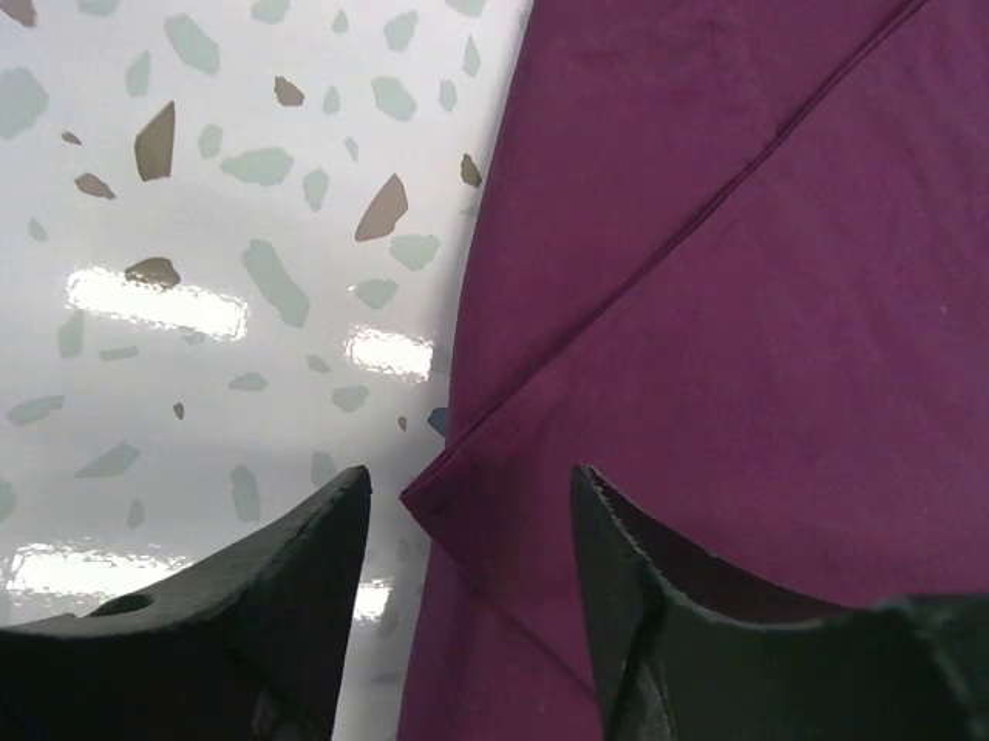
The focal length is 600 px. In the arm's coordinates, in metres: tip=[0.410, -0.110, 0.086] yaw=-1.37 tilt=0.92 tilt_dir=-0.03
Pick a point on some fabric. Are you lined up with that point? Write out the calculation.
Fabric: at (727, 300)
Where the gripper would land if lowered vertically: (421, 451)
Offset right in the image ~ 0.126 m
Offset up in the image ~ 0.061 m
Image right, in the arm's axes = (cos(yaw), sin(yaw)) = (cos(-1.37), sin(-1.37)) = (0.199, -0.980)
Image up, in the arm's axes = (-sin(yaw), cos(yaw)) = (0.980, 0.199)
Move = offset right * image right + offset up * image up = 0.126 * (0.199, -0.980) + 0.061 * (0.980, 0.199) = (0.085, -0.111) m
New position = tip + move = (0.410, -0.110) + (0.085, -0.111) = (0.495, -0.221) m
Distance to move = sqrt(0.085**2 + (-0.111)**2) = 0.140 m
Lined up (within 0.02 m)? 0.140 >= 0.02, so no
